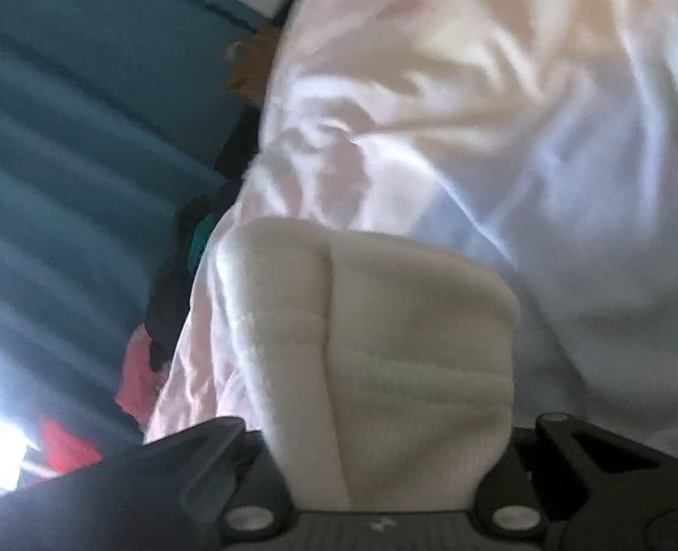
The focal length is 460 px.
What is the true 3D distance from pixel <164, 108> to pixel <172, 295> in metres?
0.7 metres.
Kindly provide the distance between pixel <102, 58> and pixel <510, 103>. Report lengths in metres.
1.6 metres.
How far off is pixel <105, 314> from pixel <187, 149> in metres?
0.6 metres.
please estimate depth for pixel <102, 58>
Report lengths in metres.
1.3 metres.
